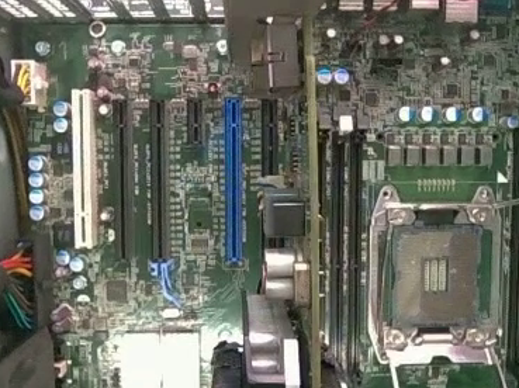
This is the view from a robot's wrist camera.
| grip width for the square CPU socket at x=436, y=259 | 49 mm |
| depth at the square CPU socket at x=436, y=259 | 316 mm |
